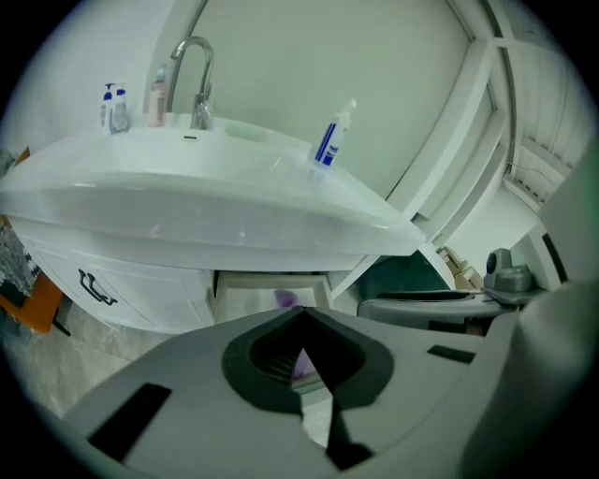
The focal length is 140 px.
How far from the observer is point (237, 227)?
0.335 feet

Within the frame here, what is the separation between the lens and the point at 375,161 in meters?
0.83

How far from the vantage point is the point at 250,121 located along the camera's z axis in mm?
511

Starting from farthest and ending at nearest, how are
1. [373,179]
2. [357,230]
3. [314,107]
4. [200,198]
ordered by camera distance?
[373,179]
[314,107]
[357,230]
[200,198]

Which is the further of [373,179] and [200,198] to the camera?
[373,179]

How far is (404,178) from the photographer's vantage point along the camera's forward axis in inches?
37.75

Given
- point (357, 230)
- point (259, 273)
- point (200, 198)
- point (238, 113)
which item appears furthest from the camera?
point (238, 113)

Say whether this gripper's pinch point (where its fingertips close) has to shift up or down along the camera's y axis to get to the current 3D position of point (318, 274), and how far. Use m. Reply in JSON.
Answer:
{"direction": "down", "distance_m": 0.045}

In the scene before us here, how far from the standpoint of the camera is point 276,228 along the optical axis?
0.371 ft

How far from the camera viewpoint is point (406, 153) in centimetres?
82.5

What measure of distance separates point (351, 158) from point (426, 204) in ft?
3.99

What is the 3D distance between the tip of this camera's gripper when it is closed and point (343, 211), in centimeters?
8.8

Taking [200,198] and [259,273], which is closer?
[200,198]

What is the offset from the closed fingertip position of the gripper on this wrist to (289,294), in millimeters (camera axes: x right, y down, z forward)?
(-38, 85, 226)

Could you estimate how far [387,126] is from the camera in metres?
0.66

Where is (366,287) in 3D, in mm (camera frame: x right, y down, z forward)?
(491, 375, 988)

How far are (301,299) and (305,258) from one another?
186 millimetres

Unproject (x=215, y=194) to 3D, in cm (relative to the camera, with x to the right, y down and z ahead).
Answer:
(-5.6, -2.9, 8.2)

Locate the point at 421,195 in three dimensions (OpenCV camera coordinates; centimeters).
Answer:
(95.9, -34.0, 90.7)

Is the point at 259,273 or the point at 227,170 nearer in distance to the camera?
the point at 259,273

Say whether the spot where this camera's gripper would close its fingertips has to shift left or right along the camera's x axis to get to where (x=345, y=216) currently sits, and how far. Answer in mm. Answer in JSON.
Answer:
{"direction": "right", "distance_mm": 34}

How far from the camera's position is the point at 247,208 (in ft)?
0.31

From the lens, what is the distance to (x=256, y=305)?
298 mm

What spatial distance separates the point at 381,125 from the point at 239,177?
87.7cm

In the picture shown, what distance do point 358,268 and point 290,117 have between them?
70.6 centimetres

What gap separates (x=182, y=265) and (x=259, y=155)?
0.36 meters

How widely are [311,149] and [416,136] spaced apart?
3.022 feet
